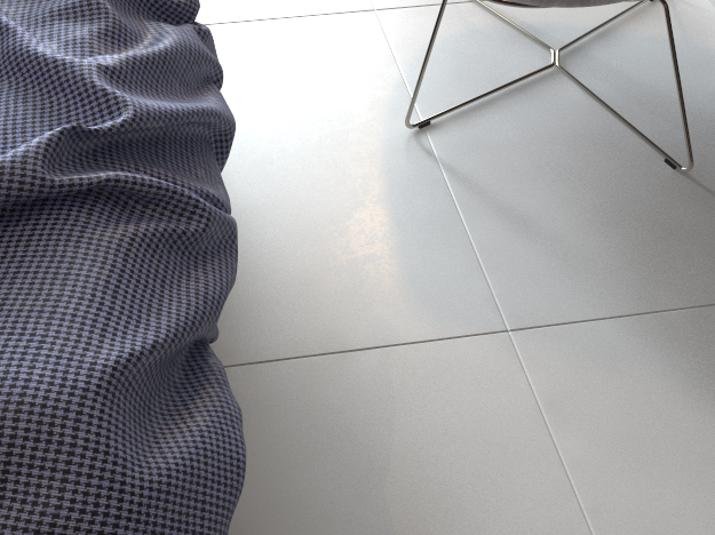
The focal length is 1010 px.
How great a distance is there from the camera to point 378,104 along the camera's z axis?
2236 mm

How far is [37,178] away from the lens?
44.9 inches

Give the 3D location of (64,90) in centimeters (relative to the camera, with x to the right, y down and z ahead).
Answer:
(-39, -23, 130)

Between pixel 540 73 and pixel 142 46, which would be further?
pixel 540 73

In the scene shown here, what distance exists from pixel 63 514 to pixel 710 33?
2.06 m

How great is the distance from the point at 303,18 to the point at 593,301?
3.55 ft

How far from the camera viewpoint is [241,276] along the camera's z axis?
1851 mm

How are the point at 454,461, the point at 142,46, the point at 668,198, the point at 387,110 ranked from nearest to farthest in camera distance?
the point at 142,46 → the point at 454,461 → the point at 668,198 → the point at 387,110

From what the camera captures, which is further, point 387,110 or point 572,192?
point 387,110

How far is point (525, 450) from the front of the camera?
161cm

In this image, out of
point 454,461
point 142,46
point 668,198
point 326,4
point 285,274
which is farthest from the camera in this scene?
point 326,4

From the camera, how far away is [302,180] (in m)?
2.05

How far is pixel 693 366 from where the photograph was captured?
68.7 inches

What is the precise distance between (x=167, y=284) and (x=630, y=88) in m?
1.46

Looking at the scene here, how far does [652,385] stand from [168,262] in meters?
0.89

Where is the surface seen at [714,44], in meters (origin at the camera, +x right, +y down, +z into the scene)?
(0.86, -0.54, 2.45)

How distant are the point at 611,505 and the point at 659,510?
69mm

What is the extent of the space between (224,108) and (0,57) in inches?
13.3

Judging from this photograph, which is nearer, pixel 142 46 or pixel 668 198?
pixel 142 46

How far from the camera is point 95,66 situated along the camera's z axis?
1311 mm

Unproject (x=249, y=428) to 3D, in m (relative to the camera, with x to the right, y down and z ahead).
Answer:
(-0.17, 0.25, 1.62)

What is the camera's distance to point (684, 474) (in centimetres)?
160

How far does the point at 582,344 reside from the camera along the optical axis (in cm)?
177
